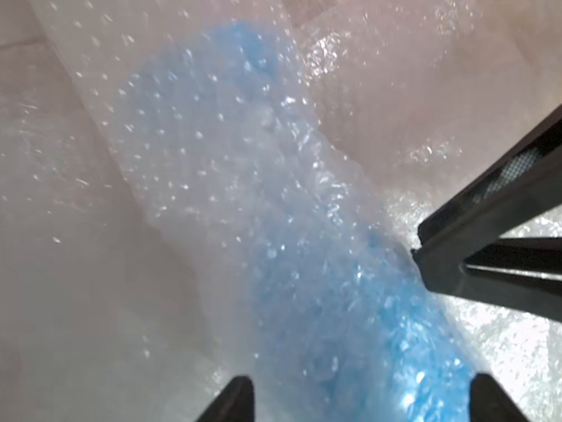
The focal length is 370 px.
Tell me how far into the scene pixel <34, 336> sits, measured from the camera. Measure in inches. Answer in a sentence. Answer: The camera sees pixel <34, 336> at a depth of 7.9 inches.
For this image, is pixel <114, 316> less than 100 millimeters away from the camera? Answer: nope
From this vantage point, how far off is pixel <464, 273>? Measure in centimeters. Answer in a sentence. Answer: Along the camera's viewing axis, pixel <464, 273> is 11.9 centimeters out.
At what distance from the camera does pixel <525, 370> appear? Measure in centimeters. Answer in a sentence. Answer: The distance between the lens and pixel <525, 370> is 23.4 centimeters.
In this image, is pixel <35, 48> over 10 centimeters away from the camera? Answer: yep
